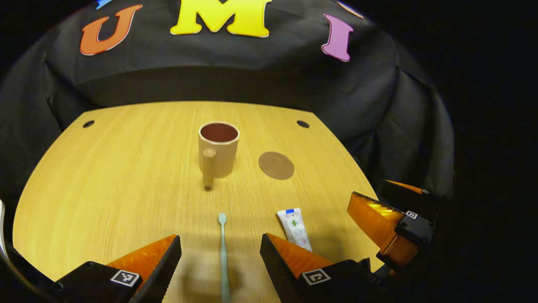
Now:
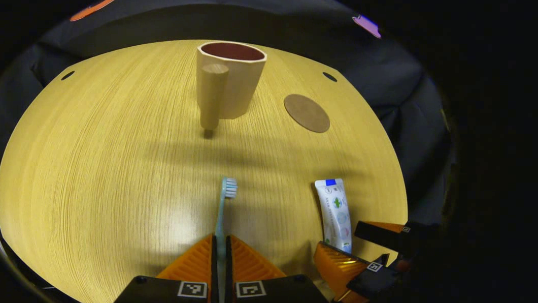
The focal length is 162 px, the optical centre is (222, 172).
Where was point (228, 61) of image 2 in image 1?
[216, 145]
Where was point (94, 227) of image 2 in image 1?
[133, 244]
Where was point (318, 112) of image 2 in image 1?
[285, 163]
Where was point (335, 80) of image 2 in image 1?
[308, 125]
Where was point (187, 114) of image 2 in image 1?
[194, 174]
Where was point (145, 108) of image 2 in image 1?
[165, 169]
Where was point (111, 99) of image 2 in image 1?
[137, 160]
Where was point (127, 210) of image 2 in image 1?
[159, 233]
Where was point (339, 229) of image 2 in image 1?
[298, 240]
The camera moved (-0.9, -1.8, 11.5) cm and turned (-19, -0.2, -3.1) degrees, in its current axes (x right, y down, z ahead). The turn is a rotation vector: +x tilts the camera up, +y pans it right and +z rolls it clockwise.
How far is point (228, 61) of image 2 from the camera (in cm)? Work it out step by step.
Same point in image 1: (216, 145)
Lens distortion: too large to triangulate
Depth ≈ 11.2 cm
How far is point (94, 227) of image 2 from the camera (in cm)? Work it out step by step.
Same point in image 1: (133, 244)
Lens distortion: too large to triangulate
Depth ≈ 12.4 cm
